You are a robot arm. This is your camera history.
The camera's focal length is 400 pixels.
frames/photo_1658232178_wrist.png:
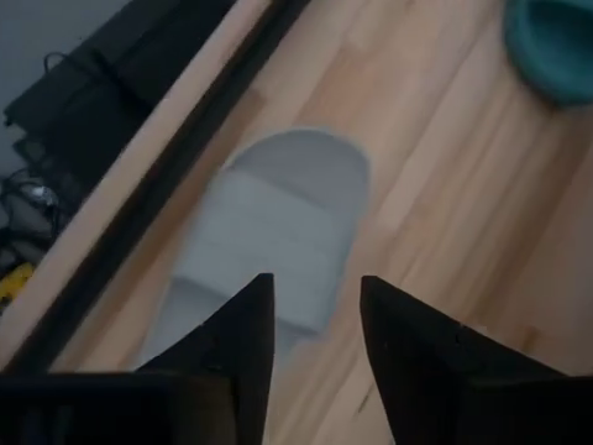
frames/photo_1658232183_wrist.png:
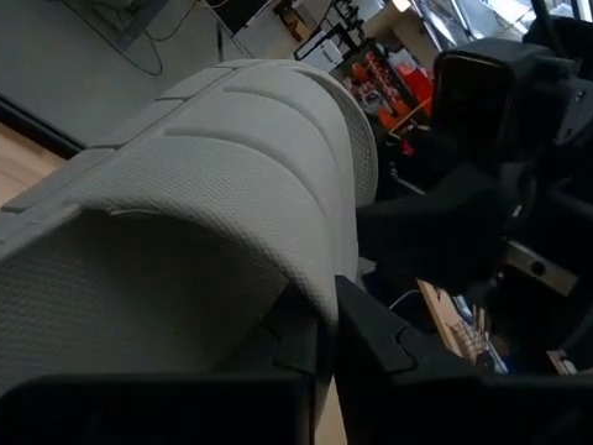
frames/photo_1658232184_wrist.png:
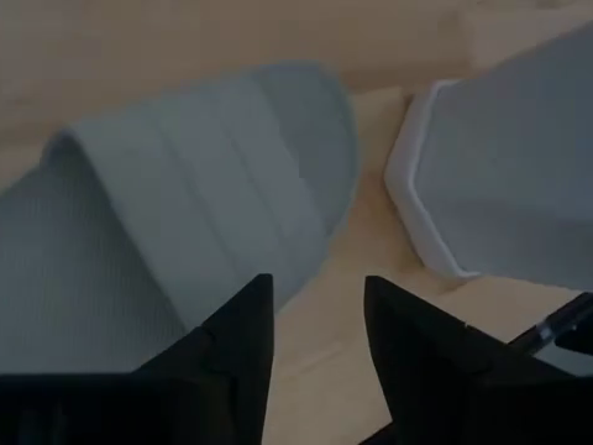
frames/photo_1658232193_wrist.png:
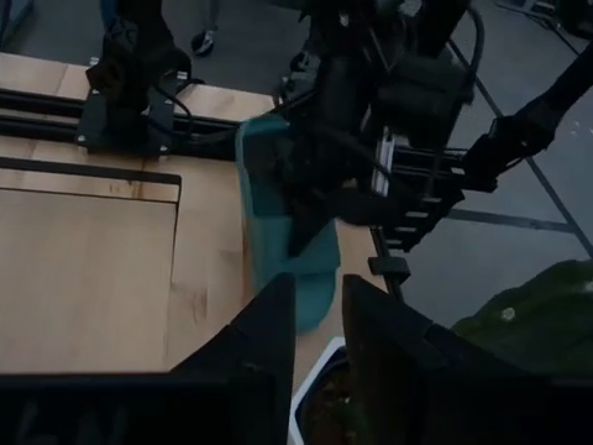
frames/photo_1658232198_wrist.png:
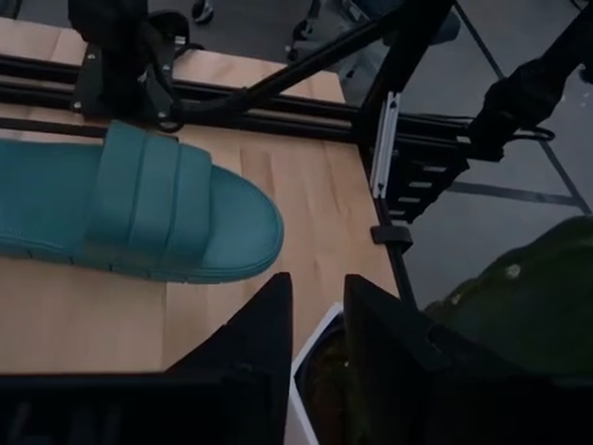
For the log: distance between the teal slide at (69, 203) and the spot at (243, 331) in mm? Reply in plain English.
roughly 242 mm
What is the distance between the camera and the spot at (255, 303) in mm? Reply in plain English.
Maybe 84 mm.
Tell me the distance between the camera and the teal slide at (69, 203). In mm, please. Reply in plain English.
About 262 mm.
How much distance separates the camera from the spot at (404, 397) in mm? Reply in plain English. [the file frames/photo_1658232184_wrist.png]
It's roughly 79 mm from the lens.
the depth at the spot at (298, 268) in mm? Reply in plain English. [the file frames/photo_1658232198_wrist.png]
Maybe 494 mm.
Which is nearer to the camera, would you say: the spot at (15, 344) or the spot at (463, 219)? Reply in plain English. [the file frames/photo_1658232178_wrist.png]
The spot at (15, 344) is nearer the lens.
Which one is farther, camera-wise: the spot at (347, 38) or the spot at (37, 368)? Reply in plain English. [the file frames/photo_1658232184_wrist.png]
My answer is the spot at (347, 38).
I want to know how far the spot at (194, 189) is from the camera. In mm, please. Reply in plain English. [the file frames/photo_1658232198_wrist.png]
Maybe 269 mm.
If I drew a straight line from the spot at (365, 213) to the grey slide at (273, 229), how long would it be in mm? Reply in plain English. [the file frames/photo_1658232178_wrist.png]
Close to 100 mm.
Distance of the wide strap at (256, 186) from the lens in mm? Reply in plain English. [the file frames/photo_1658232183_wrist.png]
88 mm.
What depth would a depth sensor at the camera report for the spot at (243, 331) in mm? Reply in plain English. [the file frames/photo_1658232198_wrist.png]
Looks like 70 mm.
